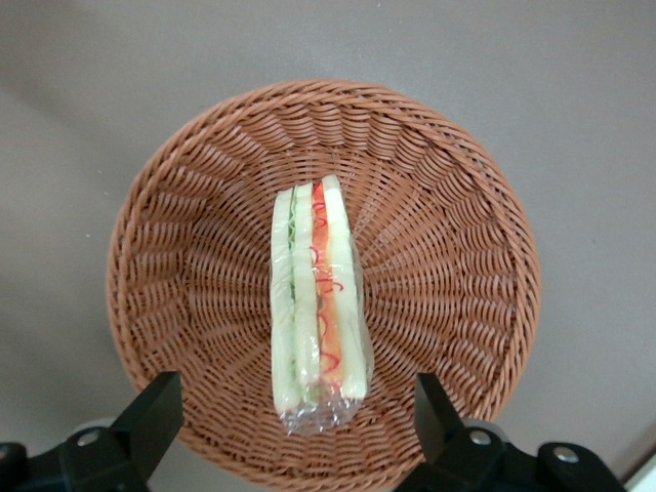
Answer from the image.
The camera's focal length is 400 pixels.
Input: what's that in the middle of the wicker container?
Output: a wrapped sandwich
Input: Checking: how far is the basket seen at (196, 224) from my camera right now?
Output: 0.306 metres
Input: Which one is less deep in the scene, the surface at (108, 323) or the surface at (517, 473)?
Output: The surface at (517, 473)
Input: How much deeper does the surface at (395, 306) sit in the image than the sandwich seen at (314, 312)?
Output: 0.090 metres
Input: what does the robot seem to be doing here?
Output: picking or placing a wrapped item
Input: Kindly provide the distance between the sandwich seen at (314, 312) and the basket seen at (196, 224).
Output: 0.141 metres
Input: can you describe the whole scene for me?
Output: a round woven basket sits on a plain grey surface, with a plastic-wrapped sandwich lying inside it. two black gripper fingers reach in from the bottom corners of the view.
